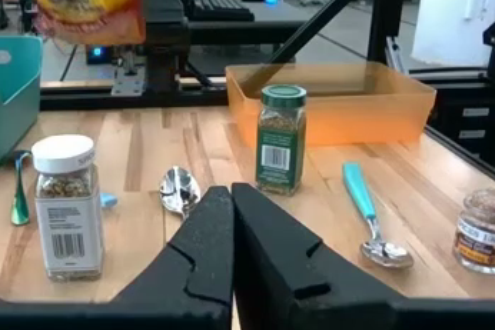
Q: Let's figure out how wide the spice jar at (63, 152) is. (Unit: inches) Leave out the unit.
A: 1.8
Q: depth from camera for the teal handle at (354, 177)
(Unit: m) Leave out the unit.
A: 0.483
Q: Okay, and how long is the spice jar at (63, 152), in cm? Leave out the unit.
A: 11.1
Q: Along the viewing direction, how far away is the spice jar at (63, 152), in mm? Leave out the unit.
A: 330
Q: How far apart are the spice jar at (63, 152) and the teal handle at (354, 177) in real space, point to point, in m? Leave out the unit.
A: 0.306
